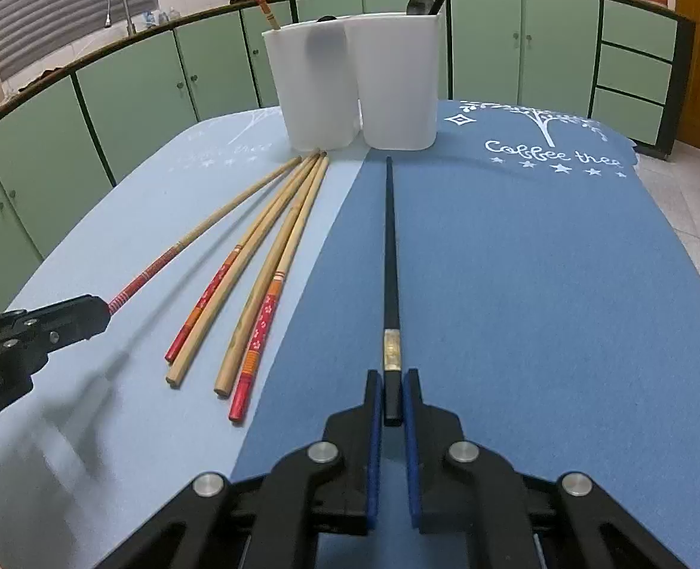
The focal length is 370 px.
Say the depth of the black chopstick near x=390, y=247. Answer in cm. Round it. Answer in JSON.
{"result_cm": 20}
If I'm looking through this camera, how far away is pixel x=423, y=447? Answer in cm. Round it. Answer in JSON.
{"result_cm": 8}
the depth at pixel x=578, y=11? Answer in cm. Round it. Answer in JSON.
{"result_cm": 105}
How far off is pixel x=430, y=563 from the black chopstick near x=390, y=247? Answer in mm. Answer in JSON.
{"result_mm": 154}
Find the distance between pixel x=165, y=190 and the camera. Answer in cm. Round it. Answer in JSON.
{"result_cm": 33}
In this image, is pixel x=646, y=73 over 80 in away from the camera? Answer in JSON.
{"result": false}
